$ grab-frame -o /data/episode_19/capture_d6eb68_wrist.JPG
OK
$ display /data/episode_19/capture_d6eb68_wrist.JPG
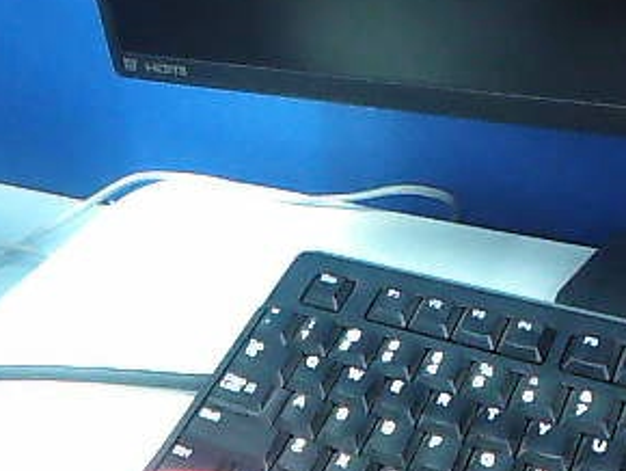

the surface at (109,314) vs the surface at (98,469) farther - the surface at (109,314)
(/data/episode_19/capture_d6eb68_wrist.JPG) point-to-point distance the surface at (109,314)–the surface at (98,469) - 10.8 cm
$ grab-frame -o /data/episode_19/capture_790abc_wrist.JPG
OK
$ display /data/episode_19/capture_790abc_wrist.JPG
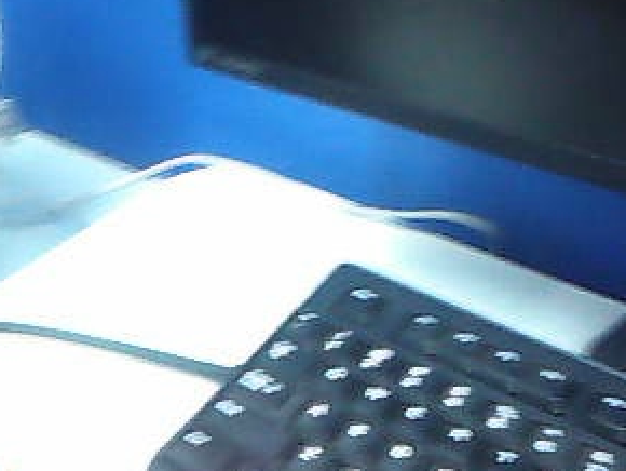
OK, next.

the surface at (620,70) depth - 31.6 cm
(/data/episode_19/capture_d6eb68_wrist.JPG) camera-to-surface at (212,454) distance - 38.2 cm
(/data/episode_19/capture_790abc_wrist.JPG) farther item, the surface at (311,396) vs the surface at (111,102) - the surface at (111,102)
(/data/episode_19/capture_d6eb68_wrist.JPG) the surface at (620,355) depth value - 38.5 cm
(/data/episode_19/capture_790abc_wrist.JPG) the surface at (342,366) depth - 41.9 cm
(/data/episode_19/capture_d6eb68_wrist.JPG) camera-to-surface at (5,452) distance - 42.0 cm
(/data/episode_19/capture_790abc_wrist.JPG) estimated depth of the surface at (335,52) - 37.8 cm
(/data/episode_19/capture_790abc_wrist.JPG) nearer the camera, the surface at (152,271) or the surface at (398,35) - the surface at (398,35)
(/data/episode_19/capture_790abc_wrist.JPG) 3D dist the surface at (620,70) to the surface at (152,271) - 28.6 cm
